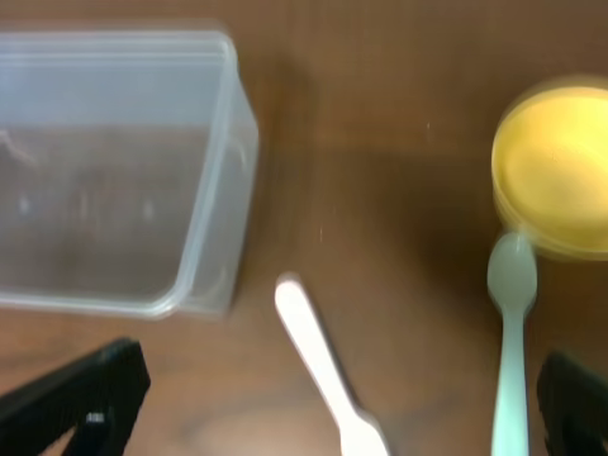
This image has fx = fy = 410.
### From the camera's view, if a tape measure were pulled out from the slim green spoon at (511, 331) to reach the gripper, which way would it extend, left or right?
left

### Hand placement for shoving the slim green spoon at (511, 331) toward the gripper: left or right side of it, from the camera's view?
right

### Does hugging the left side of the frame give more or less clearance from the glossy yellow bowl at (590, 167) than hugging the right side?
more

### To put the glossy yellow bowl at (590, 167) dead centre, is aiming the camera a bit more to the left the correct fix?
no

